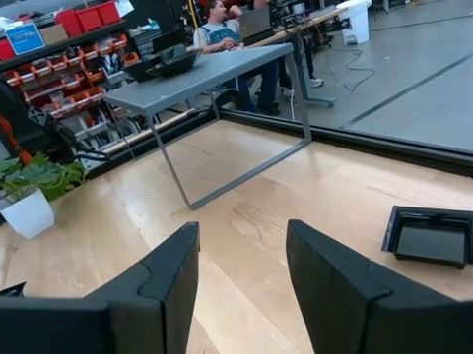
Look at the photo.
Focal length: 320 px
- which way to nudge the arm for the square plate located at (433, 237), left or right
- right
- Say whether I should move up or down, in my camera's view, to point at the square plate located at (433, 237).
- down
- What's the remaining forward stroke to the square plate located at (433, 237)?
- 13.5 centimeters
